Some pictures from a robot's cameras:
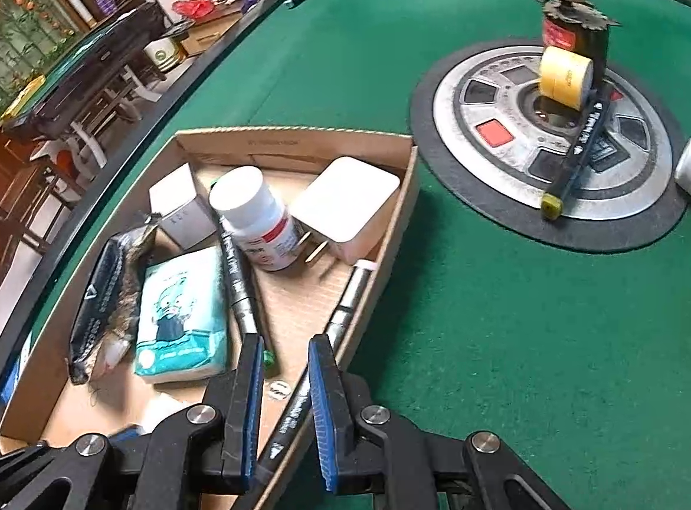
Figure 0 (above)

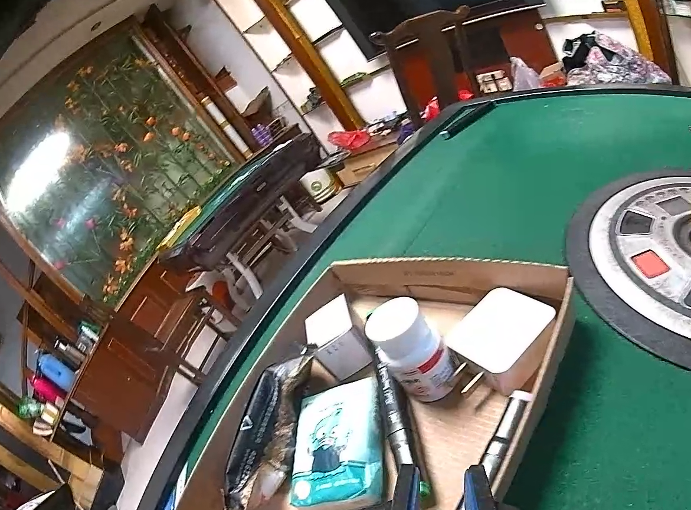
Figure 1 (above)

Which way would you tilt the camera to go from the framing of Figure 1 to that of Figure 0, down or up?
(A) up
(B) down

B

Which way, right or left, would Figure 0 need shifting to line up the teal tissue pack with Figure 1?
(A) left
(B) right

B

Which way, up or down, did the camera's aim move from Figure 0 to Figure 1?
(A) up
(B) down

A

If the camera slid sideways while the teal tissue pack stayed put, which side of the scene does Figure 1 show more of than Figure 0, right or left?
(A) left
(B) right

A

